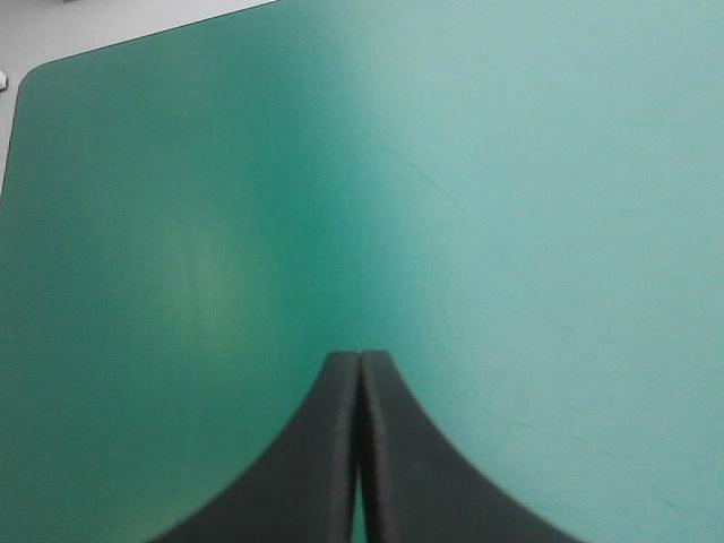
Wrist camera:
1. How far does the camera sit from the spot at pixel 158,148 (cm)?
55.5 cm
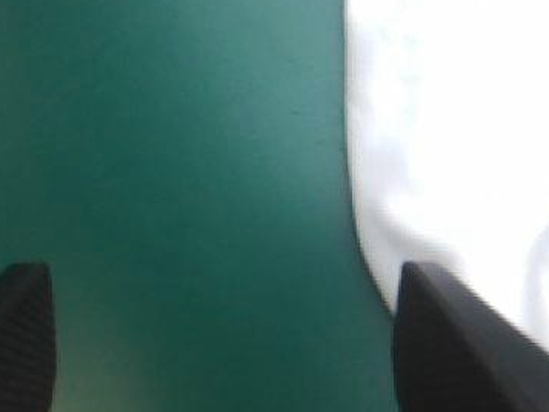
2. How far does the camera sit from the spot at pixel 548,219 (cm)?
31.8 cm
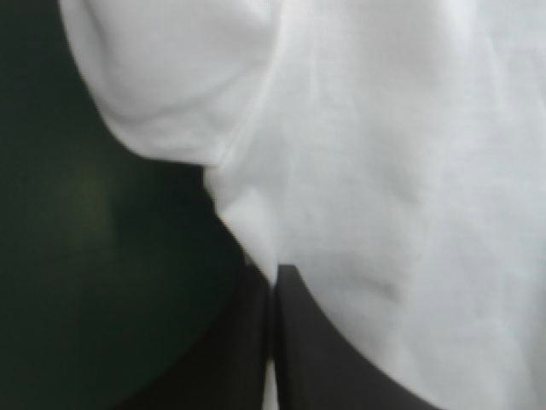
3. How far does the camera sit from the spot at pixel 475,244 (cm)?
13.0 cm
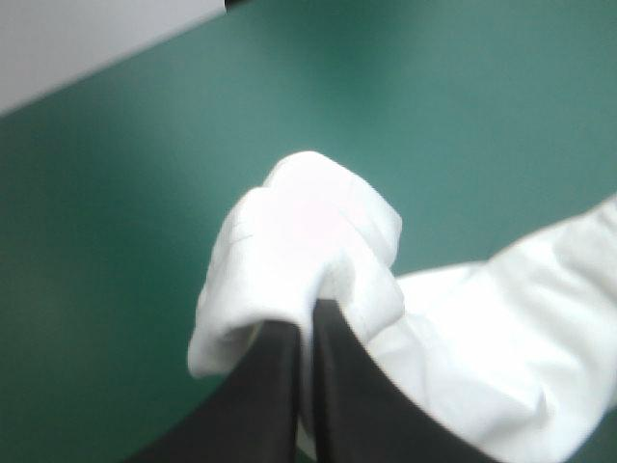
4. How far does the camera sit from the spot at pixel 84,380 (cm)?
43.2 cm
